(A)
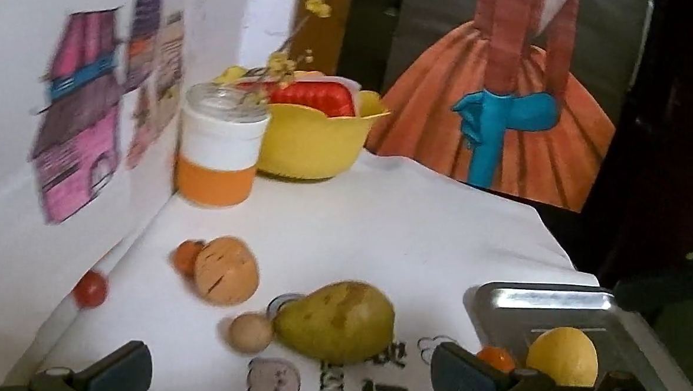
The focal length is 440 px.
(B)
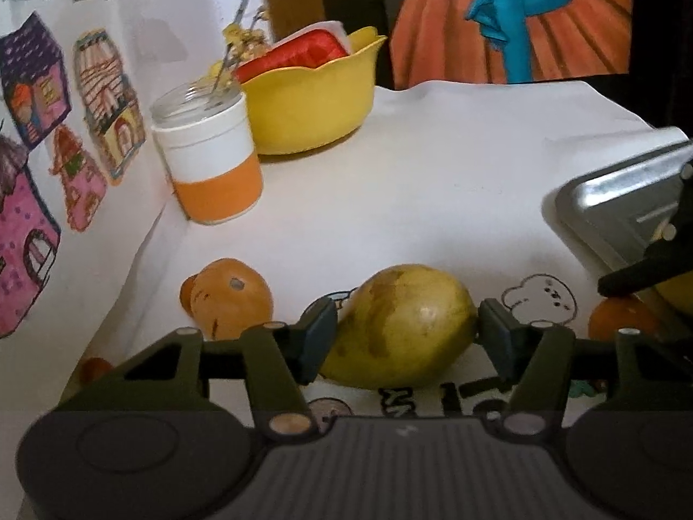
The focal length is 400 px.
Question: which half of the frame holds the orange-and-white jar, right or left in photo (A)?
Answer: left

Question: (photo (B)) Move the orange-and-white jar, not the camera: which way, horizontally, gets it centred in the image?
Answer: right

